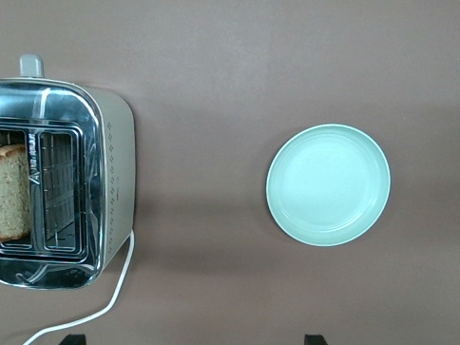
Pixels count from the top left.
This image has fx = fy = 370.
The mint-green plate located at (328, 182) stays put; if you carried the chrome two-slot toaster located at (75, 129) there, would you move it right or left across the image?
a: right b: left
a: right
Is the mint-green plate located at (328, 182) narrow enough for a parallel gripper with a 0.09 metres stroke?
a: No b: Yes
a: No
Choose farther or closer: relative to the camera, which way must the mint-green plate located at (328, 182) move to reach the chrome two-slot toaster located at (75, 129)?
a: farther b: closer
b: closer
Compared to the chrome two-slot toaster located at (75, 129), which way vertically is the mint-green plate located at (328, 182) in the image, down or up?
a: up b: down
b: down
